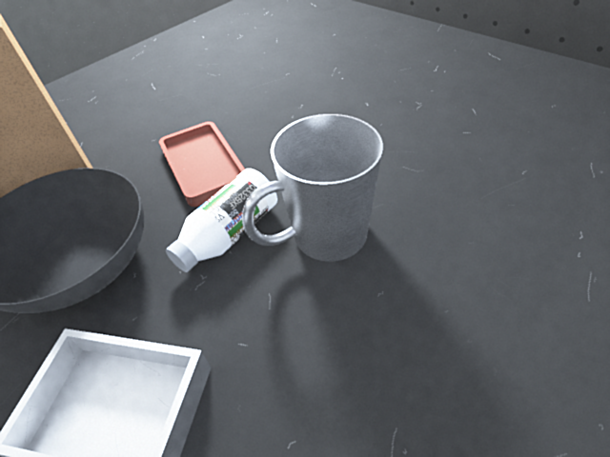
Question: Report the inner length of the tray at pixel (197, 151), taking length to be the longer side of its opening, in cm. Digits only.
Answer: 12.4

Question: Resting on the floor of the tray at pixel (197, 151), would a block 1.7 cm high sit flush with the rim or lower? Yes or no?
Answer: no

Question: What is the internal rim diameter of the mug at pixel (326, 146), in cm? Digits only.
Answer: 9.3

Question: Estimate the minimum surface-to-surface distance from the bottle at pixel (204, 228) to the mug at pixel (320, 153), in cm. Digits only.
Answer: 2.4

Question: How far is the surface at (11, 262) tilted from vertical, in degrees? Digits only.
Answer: 47

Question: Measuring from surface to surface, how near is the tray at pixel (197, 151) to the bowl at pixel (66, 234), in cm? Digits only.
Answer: 5.3

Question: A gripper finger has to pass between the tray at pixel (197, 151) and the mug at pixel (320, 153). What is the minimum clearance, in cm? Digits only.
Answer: 8.7

